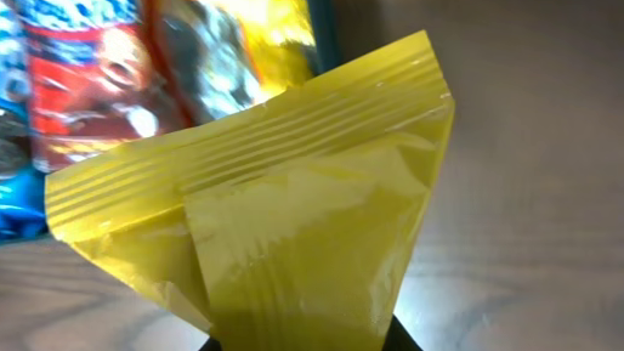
Taking 9 cm as the threshold, is the spot at (616, 0) beyond it from the camera? Write 1 for yes and 0 for no.
=> 1
Check: the spot at (599, 293) nearer than 50 cm to camera? Write 1 for yes and 0 for no.
=> 1
Depth reading at the spot at (437, 328)?
=> 25.9 cm
How far off is the spot at (444, 269) from whoever took this picture?
=> 25.1 cm
